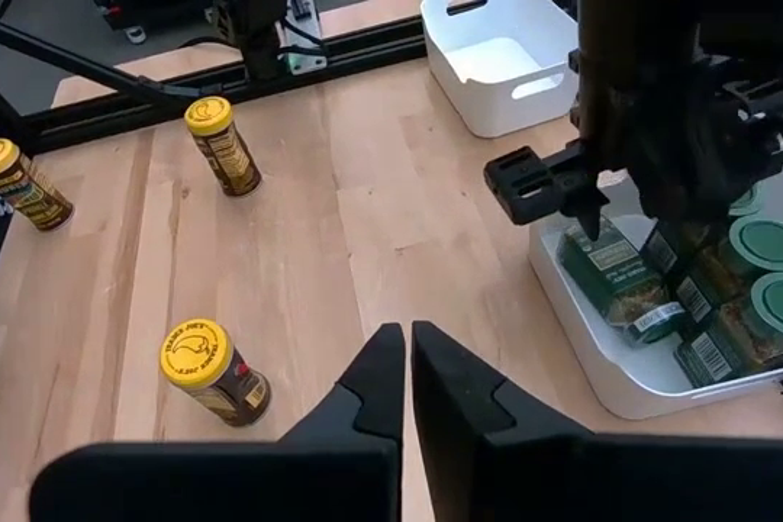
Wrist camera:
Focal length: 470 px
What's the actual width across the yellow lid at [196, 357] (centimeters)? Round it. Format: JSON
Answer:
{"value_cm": 5}
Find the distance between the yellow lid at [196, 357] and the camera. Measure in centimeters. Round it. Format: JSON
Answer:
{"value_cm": 32}
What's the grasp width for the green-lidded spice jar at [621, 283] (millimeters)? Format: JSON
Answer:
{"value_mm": 50}
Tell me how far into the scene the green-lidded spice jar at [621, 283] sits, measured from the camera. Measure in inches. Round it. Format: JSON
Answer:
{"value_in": 14}
